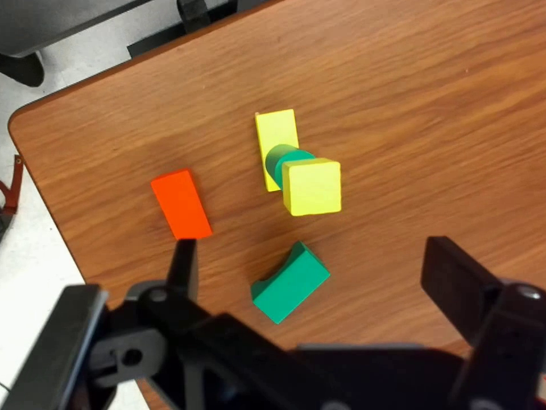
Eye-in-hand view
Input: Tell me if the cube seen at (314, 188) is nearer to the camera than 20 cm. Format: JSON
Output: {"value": false}
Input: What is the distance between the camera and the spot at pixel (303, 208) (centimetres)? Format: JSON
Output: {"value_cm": 26.5}
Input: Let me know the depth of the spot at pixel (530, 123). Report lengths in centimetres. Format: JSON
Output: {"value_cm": 37.5}
